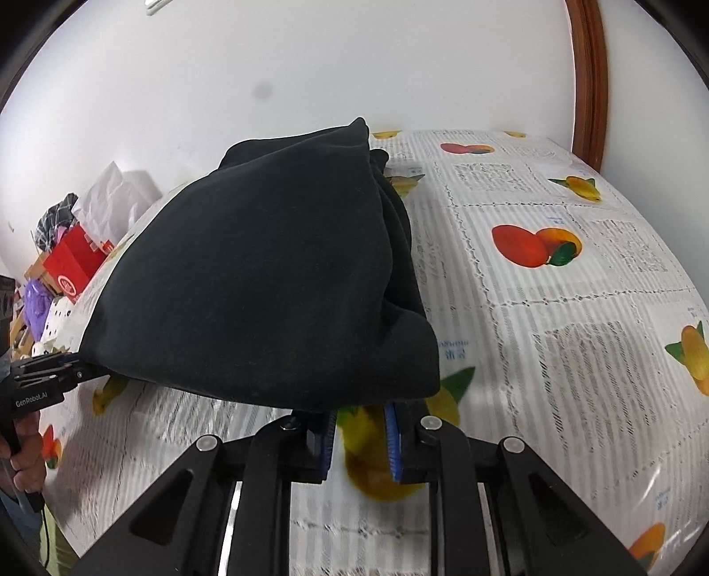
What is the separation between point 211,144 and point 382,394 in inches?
24.49

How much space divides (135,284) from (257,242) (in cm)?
9.7

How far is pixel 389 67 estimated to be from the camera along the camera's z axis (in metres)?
0.347

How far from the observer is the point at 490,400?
114 millimetres

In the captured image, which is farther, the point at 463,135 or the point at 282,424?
the point at 463,135

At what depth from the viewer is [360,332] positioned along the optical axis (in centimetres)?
9.1

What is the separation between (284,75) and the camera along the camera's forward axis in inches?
14.17

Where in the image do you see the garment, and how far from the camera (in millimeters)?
(266, 284), 111 millimeters

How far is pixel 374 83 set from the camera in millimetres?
371

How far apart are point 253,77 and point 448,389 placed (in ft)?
1.898

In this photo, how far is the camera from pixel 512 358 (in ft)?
0.411

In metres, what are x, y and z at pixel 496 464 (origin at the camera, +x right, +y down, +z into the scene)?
(0.041, 0.049, 0.062)

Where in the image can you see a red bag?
(71, 262)

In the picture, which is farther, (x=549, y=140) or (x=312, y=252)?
(x=549, y=140)

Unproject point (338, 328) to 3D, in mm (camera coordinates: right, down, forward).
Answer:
(-8, 10, 94)

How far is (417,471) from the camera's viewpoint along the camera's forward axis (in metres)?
0.065

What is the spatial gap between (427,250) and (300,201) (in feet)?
0.322

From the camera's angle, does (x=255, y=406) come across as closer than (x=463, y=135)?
Yes

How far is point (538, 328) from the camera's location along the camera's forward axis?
5.20 inches
